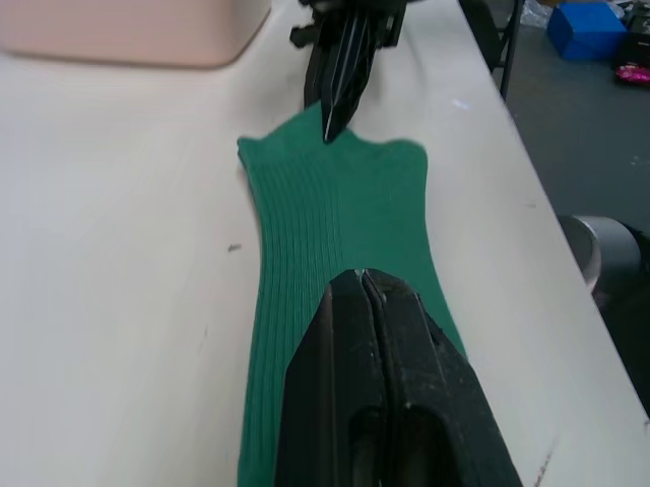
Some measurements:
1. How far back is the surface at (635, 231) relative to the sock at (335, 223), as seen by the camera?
0.149 m.
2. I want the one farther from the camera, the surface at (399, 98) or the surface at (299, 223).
The surface at (399, 98).
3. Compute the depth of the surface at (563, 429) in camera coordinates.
0.148 m.
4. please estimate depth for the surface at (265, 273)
0.167 m.
